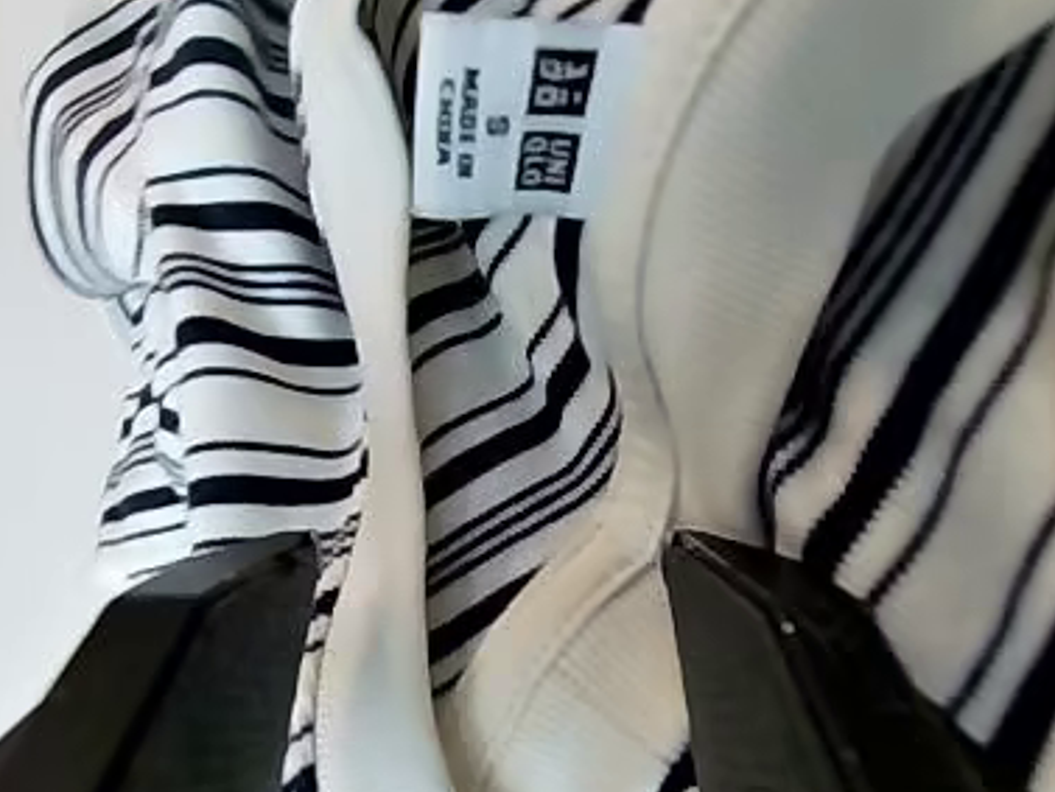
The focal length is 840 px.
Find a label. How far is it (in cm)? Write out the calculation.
Position in the image: (516, 113)
Edge pixels: (516, 214), (529, 21)
Apparent span = √((529 − 516)² + (214 − 21)²) = 193 px
Physical span ≈ 2.4 cm
Distance from the camera = focal length × physical span ÷ apparent span = 840 × 2.4 ÷ 193 = 10.4 cm
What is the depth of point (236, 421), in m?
0.128
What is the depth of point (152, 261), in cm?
14.4
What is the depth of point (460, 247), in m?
0.131
